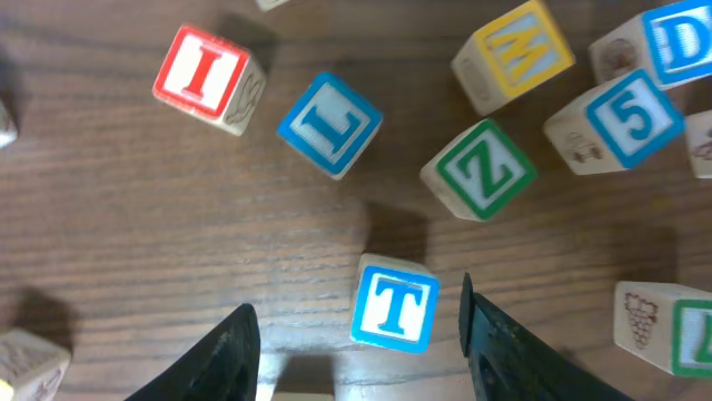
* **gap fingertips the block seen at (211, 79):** 10.6cm.
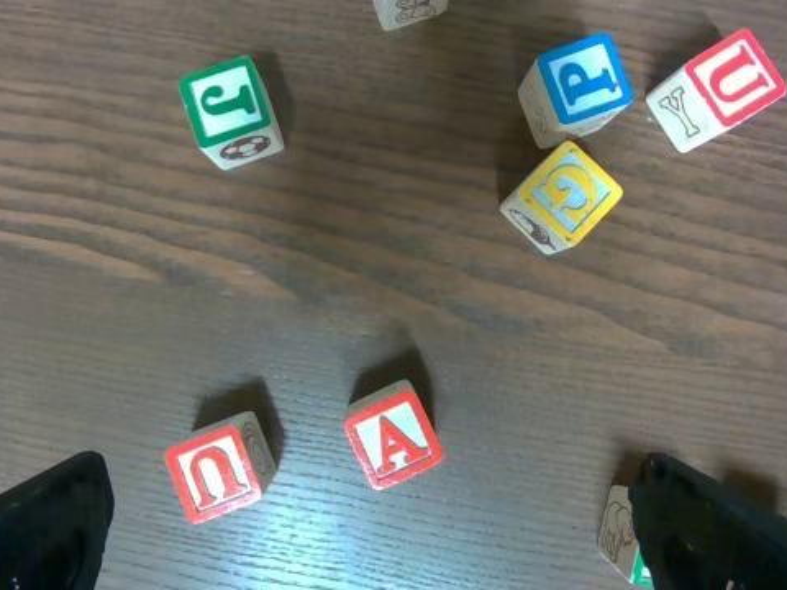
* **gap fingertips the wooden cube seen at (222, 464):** 12.1cm.
